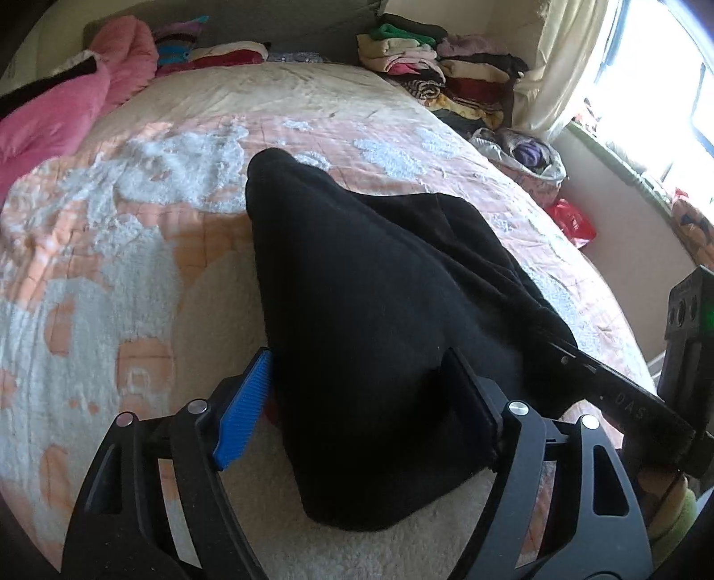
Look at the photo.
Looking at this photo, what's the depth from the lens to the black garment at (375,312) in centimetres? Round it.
It's 12 cm away.
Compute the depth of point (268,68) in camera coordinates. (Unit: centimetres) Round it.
Approximately 92 cm.
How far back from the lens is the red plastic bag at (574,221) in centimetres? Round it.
109 cm.
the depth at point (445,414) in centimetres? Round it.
It's about 10 cm away.
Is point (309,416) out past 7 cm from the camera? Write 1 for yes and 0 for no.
1
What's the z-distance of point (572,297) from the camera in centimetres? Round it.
About 26 cm.
